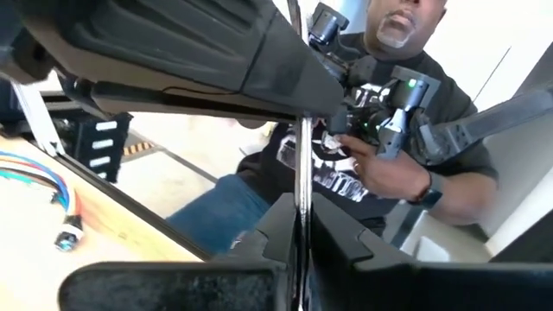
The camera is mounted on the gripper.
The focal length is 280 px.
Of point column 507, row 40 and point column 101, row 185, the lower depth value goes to point column 101, row 185.
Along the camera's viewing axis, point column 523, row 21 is 224 cm out.
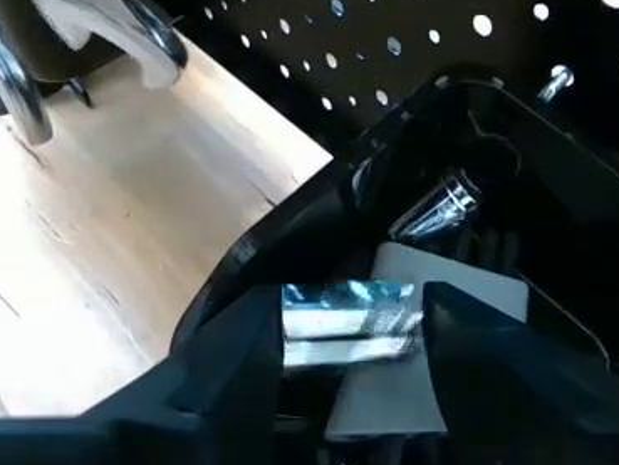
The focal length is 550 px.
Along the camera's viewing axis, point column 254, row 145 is 26 cm out.
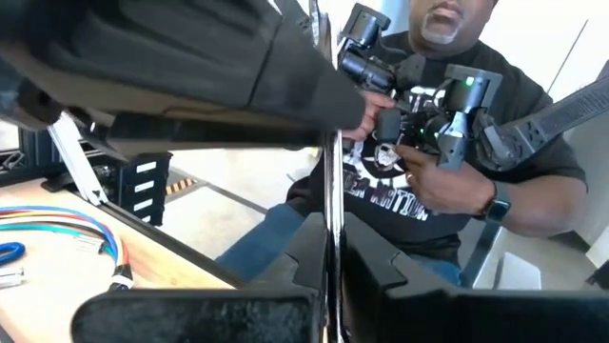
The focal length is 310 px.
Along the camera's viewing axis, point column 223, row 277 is 36 cm out.
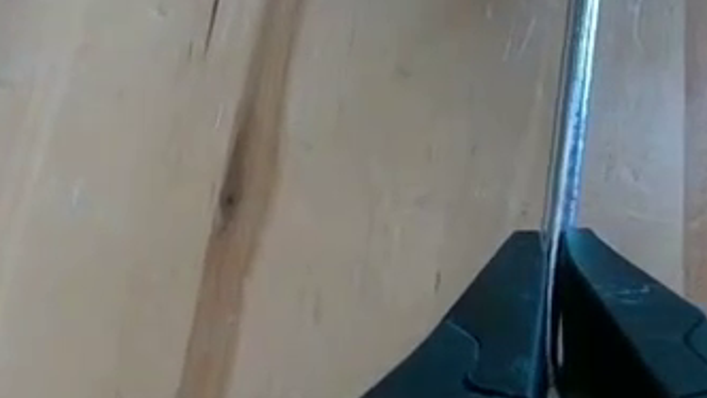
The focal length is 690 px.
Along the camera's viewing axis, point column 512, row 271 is 9 cm out.
